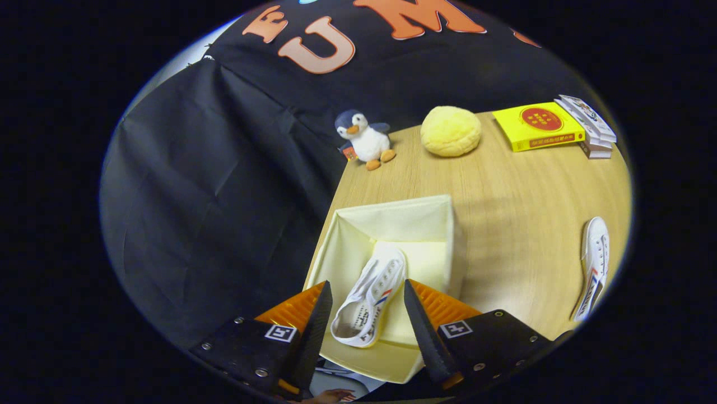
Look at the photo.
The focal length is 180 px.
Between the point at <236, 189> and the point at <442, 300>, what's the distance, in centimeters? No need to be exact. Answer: ~85cm
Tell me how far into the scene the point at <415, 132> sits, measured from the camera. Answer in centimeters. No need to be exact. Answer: ~56cm
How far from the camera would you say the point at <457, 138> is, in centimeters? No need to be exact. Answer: ~36cm
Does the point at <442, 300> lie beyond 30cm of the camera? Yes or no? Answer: no
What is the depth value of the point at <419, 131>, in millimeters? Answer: ~551mm
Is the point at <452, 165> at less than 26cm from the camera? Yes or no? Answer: no
